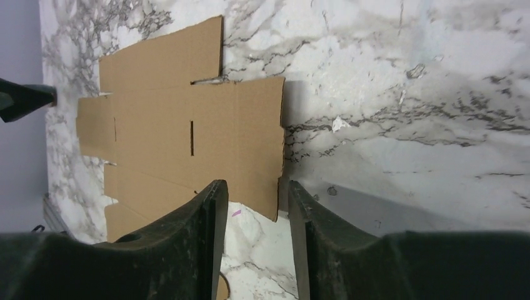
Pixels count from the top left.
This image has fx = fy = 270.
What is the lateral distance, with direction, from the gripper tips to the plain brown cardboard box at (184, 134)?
left: 68 mm
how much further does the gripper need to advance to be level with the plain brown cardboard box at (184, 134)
87 mm
